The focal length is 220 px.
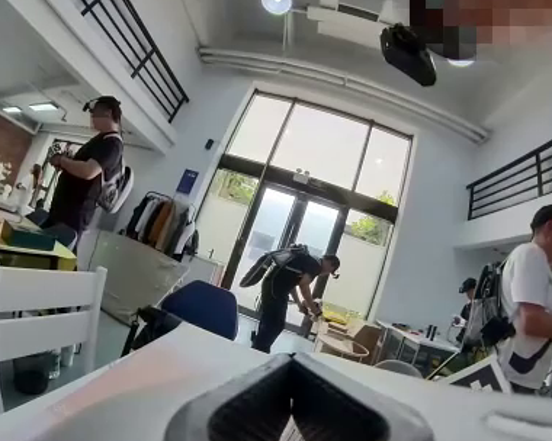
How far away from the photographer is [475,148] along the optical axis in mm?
3563

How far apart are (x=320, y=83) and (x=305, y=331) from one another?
4813 mm

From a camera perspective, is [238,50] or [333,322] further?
[238,50]

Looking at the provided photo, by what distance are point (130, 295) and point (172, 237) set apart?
1213mm

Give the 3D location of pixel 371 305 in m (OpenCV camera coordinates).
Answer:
(1.652, 1.459, 3.414)

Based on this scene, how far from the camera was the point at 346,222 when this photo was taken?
3.86m

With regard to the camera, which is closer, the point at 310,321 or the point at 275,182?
the point at 310,321

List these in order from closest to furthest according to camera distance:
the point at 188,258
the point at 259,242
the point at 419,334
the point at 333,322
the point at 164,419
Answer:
the point at 164,419, the point at 419,334, the point at 333,322, the point at 188,258, the point at 259,242

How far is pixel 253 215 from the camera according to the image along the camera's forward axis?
4.01m

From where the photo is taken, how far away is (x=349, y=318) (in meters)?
3.13

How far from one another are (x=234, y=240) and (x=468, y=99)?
5.80m

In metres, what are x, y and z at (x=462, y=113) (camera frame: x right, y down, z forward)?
(3.827, -2.383, 3.548)

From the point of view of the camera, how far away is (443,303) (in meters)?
3.08

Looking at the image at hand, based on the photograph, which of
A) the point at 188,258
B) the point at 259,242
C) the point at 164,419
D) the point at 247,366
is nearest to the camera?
the point at 164,419

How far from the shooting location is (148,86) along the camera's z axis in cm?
335.3

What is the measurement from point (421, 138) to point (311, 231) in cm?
297.9

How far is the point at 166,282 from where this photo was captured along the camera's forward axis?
242.3cm

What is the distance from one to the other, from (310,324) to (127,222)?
3881mm

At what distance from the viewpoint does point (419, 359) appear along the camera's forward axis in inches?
69.63

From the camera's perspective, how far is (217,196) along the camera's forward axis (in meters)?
4.15

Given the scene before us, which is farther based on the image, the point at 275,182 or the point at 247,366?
the point at 275,182

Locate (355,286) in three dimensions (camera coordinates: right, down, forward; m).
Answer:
(1.389, 1.148, 3.579)

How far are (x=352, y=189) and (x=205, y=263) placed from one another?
9.513ft
